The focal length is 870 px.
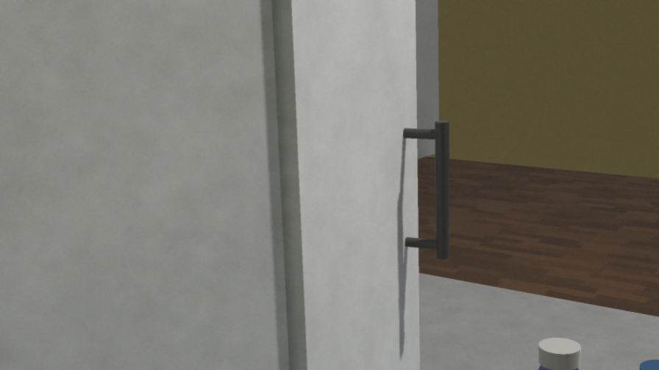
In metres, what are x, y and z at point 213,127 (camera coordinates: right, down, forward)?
(-0.064, -0.032, 0.481)

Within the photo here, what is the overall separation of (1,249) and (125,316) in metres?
0.077

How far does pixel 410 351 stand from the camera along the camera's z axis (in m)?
0.715

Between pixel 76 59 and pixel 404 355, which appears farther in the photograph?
pixel 404 355

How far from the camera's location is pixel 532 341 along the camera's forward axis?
3.297 feet

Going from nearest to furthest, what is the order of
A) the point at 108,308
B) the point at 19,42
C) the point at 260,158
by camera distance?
the point at 19,42 → the point at 108,308 → the point at 260,158

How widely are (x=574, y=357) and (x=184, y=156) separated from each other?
1.067 feet

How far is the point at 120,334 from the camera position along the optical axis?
473 millimetres

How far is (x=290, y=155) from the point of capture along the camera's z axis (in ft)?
1.665

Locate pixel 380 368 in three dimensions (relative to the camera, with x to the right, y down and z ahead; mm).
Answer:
(39, 138, 653)

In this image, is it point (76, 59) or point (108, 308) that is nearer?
point (76, 59)

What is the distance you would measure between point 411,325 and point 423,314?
393 millimetres

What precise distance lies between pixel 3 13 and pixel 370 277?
0.316 metres

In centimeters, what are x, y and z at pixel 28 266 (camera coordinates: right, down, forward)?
(-15.3, 4.2, 44.0)

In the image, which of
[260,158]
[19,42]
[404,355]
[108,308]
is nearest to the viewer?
[19,42]

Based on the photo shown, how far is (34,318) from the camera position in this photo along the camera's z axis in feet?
1.465

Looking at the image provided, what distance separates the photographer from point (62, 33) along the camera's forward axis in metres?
0.430

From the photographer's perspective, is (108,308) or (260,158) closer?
(108,308)

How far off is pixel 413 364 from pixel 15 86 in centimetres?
42.6

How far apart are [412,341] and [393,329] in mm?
53

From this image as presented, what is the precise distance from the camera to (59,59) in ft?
1.414

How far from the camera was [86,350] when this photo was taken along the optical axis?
46.4cm

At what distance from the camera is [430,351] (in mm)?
989
